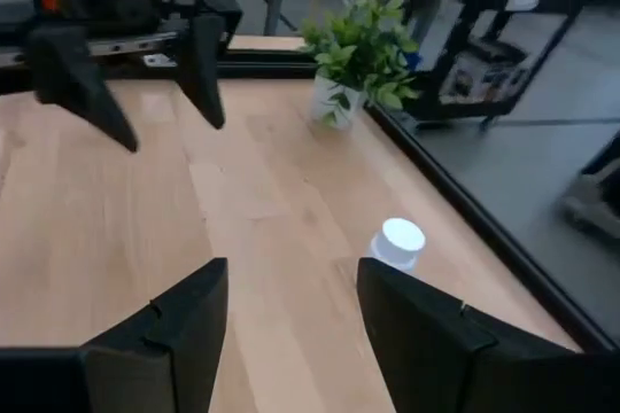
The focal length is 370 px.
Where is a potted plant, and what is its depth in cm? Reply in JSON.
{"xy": [362, 49], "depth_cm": 45.6}
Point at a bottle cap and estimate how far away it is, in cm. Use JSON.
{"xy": [397, 244], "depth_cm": 28.9}
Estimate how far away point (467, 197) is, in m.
0.44
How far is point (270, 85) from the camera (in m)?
0.60
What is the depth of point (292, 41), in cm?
72.3
